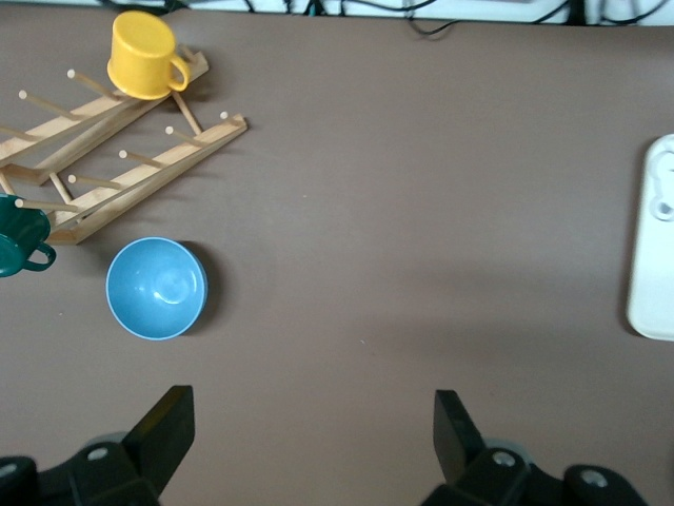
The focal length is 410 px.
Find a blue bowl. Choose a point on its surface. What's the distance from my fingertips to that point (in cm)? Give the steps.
Where the fingertips would meet: pixel (314, 412), depth ~ 16.4 cm
Blue bowl: pixel (155, 288), depth ~ 56.4 cm
Forward = object depth - fingertip depth = 56.4 - 16.4 = 40.0 cm
Right of the fingertips ~ -24.6 cm
Down from the fingertips ~ -2.0 cm
Distance = sqrt(forward**2 + right**2 + down**2) = sqrt(40.0**2 + (-24.6)**2 + (-2.0)**2) = 47.0 cm
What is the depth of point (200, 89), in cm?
56.7
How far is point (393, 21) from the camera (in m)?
0.548
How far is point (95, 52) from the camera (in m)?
0.577
